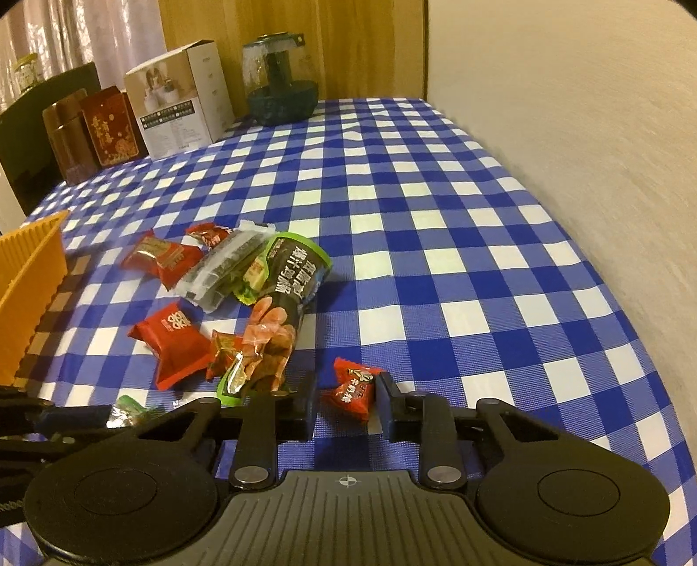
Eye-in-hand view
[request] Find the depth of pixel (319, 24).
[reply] 0.479 m
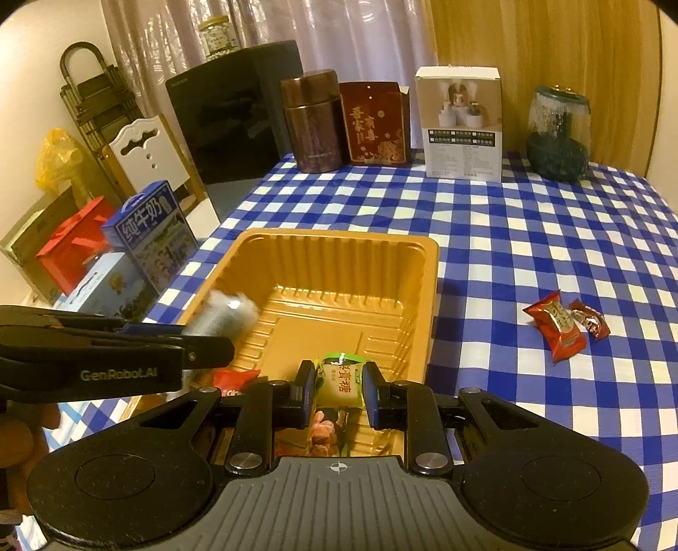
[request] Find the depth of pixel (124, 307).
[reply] 0.694 m
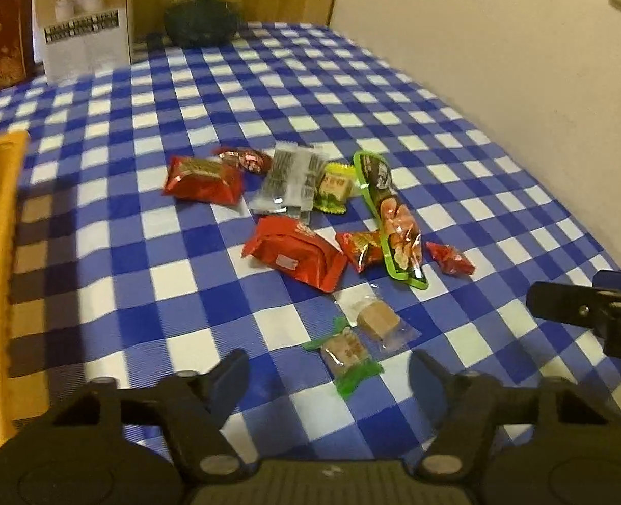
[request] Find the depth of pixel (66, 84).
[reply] 0.414 m
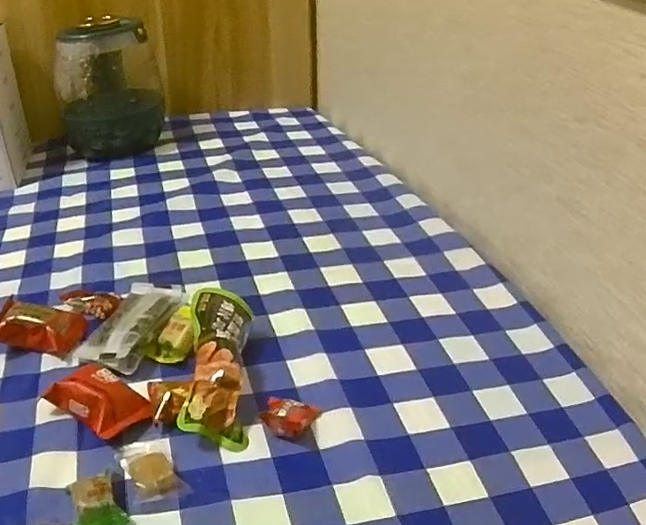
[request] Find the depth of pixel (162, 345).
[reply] 0.431 m
